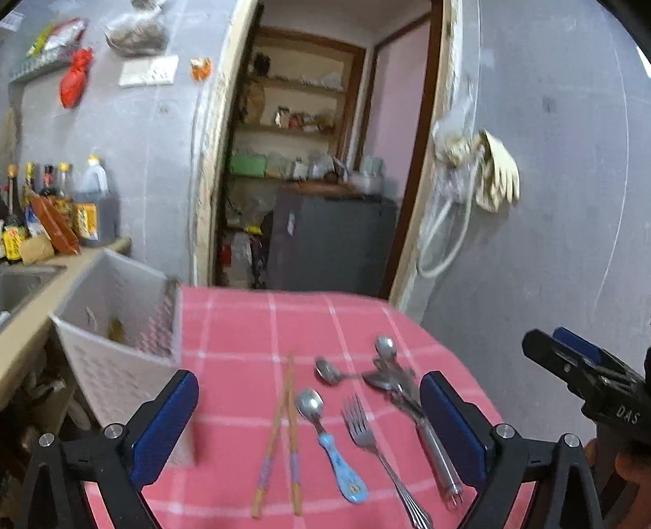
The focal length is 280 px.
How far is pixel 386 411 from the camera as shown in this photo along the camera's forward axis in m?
0.289

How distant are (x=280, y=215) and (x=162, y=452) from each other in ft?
4.744

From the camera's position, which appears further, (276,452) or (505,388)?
(505,388)

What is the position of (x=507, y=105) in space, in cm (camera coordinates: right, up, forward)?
(59.7, 53.9, 64.4)

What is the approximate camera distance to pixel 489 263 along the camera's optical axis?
758 millimetres

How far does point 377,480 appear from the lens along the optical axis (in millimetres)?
196

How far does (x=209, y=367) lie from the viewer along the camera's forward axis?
0.307 meters

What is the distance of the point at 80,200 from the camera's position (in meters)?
0.502

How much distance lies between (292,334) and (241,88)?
159.7 cm

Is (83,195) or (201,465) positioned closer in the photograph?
(201,465)

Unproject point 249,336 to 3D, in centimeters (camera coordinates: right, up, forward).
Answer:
(-10.9, -10.2, 37.6)

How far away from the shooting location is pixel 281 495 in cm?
16.9

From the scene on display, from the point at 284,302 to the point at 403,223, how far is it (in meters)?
0.689

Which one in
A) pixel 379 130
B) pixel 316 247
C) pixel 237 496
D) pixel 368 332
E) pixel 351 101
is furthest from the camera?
pixel 351 101

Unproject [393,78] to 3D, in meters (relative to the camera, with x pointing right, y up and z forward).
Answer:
(0.433, 1.161, 1.392)

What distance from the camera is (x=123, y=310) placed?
204 mm

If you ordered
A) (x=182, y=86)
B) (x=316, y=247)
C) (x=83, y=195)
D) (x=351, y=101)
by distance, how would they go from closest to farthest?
(x=83, y=195)
(x=182, y=86)
(x=316, y=247)
(x=351, y=101)

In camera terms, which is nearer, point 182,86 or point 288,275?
point 182,86

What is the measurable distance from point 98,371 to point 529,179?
93.1 cm

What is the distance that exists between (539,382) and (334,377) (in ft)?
1.983

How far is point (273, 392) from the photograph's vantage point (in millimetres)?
296

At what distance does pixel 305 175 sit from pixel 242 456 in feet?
6.395

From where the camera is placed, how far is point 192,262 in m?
0.755
